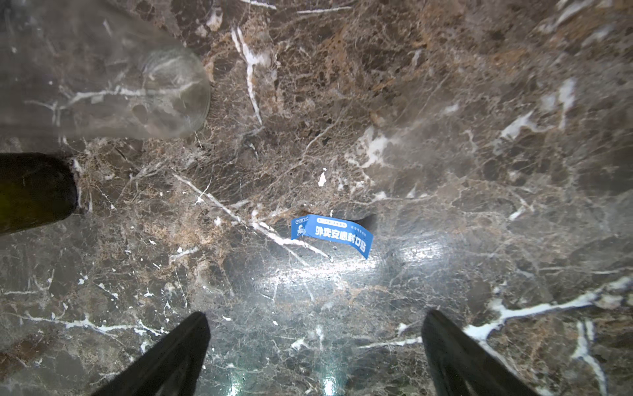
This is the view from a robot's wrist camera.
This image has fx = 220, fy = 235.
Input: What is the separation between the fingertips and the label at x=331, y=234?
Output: 0.099 metres
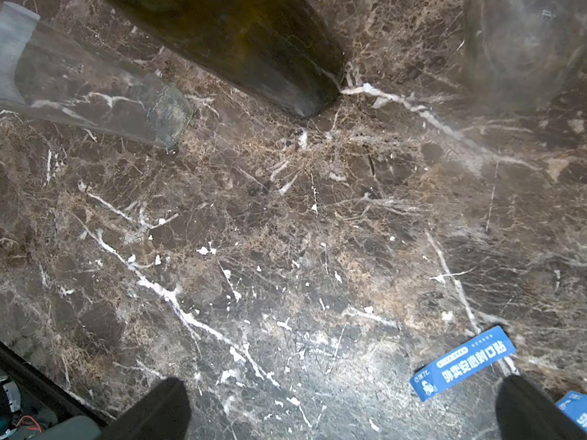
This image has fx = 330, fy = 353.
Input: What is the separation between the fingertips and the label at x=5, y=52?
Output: 0.296 metres
